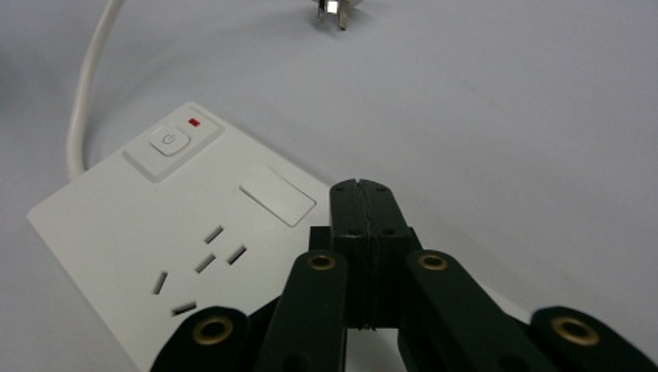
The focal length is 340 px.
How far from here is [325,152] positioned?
17.3cm

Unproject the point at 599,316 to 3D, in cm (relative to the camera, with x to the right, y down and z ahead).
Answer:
(9.6, 4.7, 11.9)

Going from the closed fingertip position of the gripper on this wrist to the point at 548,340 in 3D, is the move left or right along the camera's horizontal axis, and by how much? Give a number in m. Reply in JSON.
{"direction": "right", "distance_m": 0.025}

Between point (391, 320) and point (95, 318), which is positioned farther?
point (95, 318)

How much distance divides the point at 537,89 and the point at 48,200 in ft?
0.808

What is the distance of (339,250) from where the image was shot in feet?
0.254

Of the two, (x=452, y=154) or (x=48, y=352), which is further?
(x=452, y=154)

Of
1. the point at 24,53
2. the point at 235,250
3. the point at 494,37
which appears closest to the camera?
the point at 235,250

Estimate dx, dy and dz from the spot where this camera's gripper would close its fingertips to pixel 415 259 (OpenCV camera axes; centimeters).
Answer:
(0.9, 0.9, -4.2)

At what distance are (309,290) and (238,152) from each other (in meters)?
0.095

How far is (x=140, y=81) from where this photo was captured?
221 millimetres

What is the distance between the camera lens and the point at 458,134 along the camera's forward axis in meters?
0.174

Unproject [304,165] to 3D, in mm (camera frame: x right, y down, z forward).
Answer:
(-12, -10, 169)

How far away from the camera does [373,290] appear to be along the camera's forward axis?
75 millimetres

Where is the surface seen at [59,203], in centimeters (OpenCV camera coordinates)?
(-10.9, 0.7, 13.6)

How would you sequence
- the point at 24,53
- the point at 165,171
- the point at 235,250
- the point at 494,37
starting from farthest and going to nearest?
the point at 24,53 > the point at 494,37 > the point at 165,171 > the point at 235,250

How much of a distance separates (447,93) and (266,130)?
10.5 centimetres

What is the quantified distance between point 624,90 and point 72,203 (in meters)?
0.277

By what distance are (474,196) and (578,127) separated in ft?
0.240

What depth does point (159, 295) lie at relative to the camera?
11.0 centimetres

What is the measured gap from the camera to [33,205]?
0.546 ft

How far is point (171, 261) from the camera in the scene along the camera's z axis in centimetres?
11.7

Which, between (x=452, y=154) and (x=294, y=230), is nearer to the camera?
(x=294, y=230)

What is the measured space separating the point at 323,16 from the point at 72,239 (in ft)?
0.664

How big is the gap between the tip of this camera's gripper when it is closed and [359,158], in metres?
0.060

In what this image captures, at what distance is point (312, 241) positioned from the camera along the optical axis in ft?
0.292

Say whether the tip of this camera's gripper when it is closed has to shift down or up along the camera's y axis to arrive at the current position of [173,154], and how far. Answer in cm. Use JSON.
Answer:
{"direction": "up", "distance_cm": 2.0}
